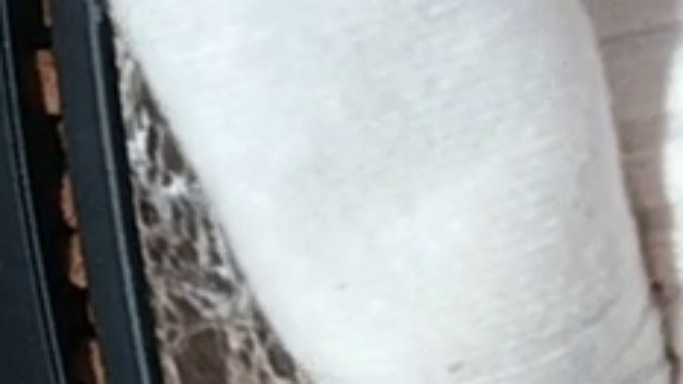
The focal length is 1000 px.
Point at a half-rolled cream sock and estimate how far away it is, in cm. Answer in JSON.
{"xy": [350, 16], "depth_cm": 6.4}
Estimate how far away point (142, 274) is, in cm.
12.0
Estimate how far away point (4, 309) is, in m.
0.13
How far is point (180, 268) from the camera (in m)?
0.12
